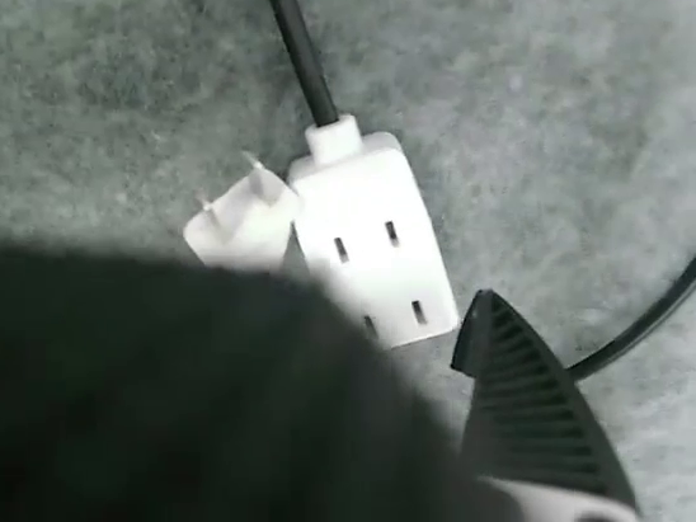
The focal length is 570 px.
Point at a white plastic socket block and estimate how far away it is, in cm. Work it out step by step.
Pixel: (367, 239)
Edge pixels: (325, 127), (407, 343)
Size in the image = √((407 − 325)² + (343 − 127)²) = 231 px
True size ≈ 5.8 cm
Distance from the camera = focal length × true size / size in the image = 570 × 5.8 / 231 = 14.3 cm
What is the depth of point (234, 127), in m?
0.141
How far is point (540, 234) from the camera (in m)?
0.155
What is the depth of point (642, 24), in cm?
13.2
